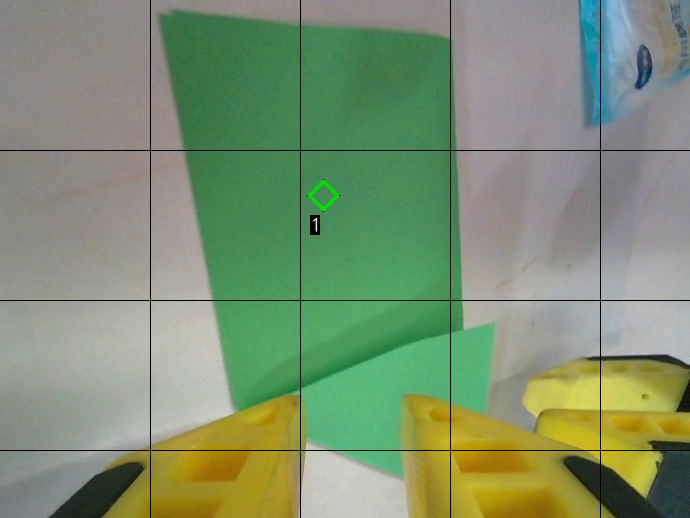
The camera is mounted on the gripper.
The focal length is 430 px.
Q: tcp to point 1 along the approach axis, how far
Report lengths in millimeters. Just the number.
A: 54
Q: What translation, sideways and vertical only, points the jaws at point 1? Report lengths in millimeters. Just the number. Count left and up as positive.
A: 8, 34
